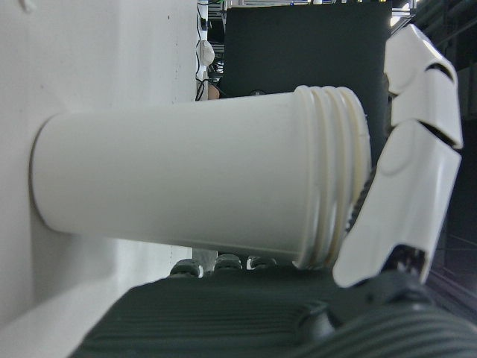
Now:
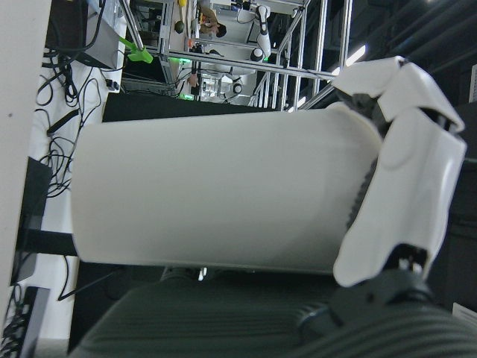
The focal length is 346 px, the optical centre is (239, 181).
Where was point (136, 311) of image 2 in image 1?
on the gripper
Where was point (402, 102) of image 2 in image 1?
moved
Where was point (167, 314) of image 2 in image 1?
on the gripper
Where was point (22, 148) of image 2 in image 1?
[195, 33]
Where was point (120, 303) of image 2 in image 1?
on the gripper
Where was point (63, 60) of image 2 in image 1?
out of view
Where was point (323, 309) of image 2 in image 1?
on the gripper
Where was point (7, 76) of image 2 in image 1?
out of view
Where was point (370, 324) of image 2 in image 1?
on the gripper
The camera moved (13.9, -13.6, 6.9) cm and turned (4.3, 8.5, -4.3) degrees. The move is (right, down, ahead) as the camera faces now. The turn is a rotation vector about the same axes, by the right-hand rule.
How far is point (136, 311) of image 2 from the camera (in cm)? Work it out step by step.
Match in image 1: it moves with the camera, so can't triangulate
Depth by eye ~ 8.3 cm
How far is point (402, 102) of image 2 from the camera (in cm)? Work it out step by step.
Match in image 1: it moved, so can't triangulate
Depth by eye ~ 8.8 cm
